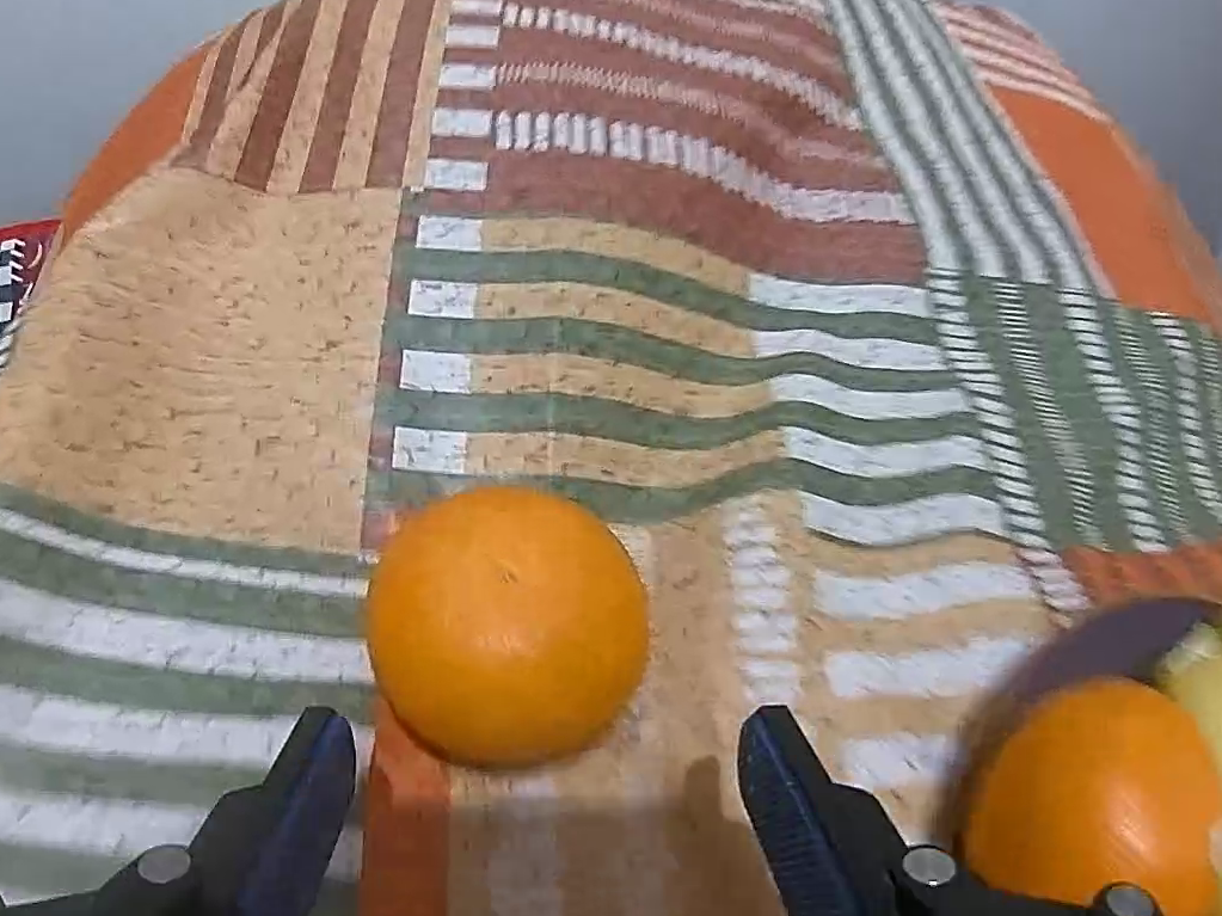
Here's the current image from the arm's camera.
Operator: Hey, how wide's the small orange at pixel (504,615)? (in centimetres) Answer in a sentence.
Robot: The span of the small orange at pixel (504,615) from edge to edge is 6.0 centimetres.
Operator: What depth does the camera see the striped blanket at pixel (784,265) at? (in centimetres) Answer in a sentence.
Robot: The striped blanket at pixel (784,265) sits 25.1 centimetres from the camera.
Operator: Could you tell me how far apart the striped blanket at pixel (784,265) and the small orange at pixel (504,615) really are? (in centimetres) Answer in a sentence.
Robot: From the striped blanket at pixel (784,265) to the small orange at pixel (504,615) it is 18.4 centimetres.
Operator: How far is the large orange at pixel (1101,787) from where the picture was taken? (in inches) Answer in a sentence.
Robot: Relative to the camera, the large orange at pixel (1101,787) sits at a depth of 4.0 inches.
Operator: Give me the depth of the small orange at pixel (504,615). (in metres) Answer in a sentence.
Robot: The small orange at pixel (504,615) sits 0.146 metres from the camera.
